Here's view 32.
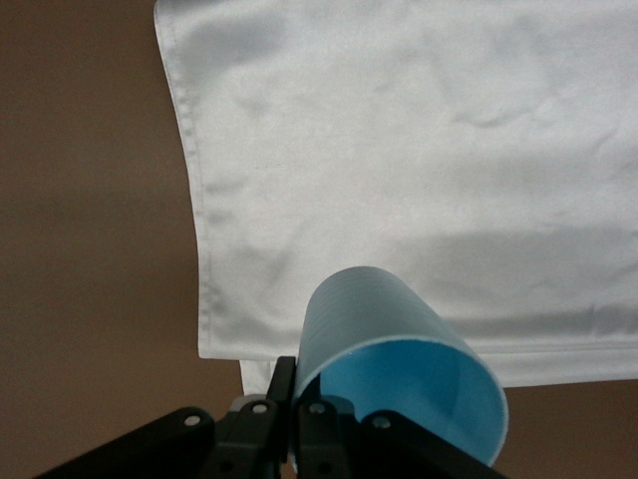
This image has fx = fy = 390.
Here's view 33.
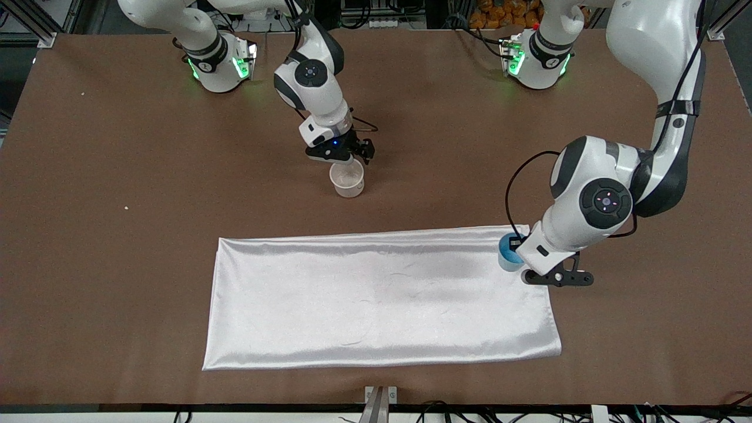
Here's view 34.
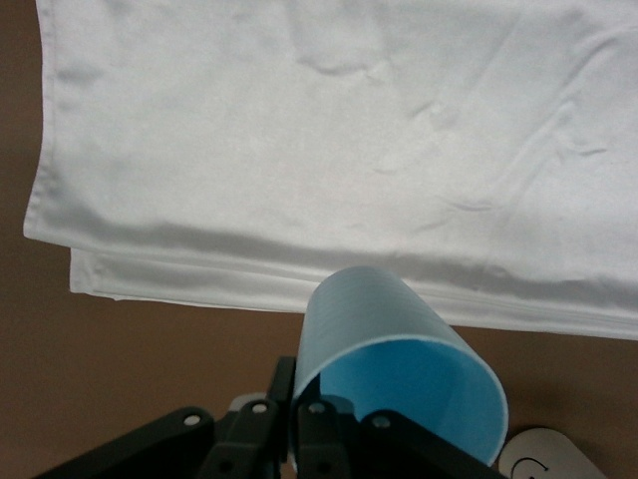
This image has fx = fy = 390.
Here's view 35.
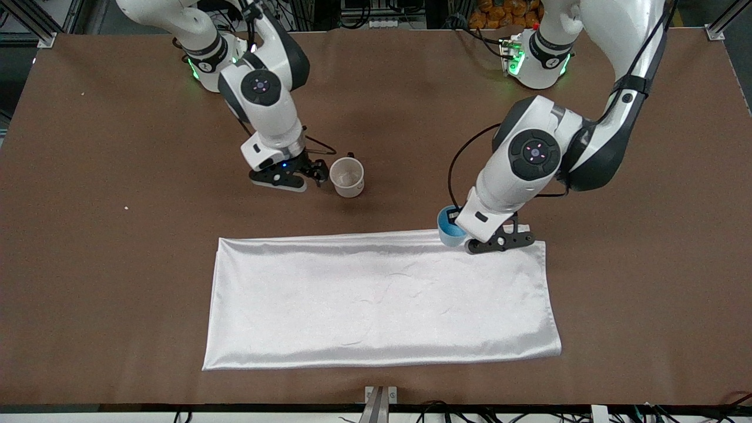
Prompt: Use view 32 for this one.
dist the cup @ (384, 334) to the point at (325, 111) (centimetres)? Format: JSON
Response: {"answer_cm": 24.2}

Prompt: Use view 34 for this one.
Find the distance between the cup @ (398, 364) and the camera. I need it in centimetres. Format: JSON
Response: {"answer_cm": 19.8}

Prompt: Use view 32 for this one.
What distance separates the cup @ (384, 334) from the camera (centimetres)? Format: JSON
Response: {"answer_cm": 11.9}

